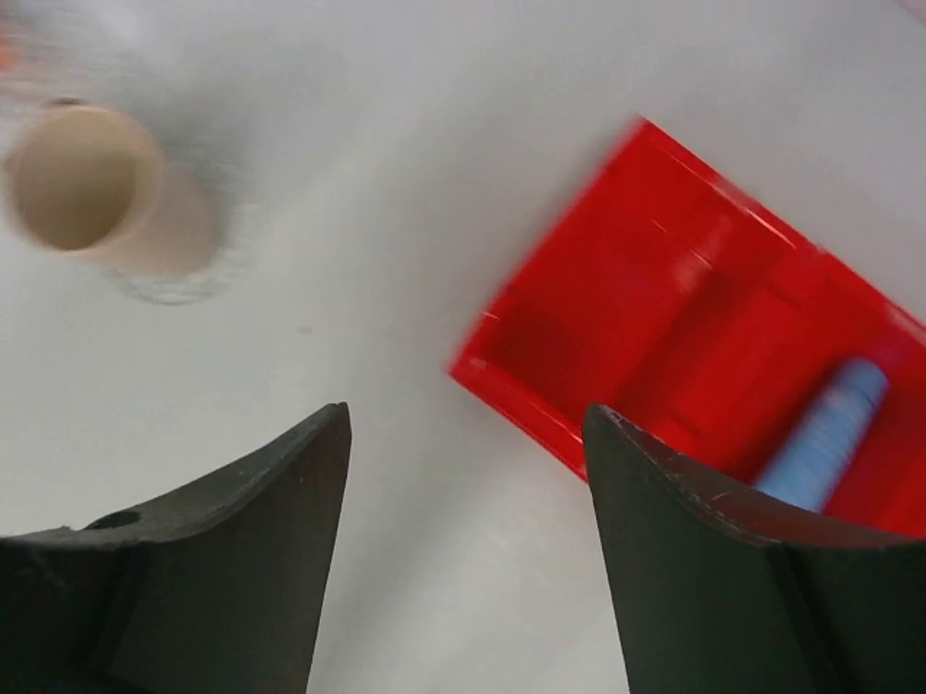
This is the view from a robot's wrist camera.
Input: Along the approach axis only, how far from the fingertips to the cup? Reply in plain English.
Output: 20 centimeters in the pointing direction.
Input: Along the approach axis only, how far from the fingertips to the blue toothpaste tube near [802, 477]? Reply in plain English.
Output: 7 centimeters in the pointing direction.
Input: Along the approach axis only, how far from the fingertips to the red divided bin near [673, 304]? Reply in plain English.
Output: 18 centimeters in the pointing direction.
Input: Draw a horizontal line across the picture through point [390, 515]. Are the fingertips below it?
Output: No.
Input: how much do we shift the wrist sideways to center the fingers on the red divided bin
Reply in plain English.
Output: It comes to 14 centimeters right.
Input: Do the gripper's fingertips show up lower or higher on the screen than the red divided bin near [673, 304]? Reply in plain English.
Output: In the frame, the gripper's fingertips appear lower than the red divided bin near [673, 304].
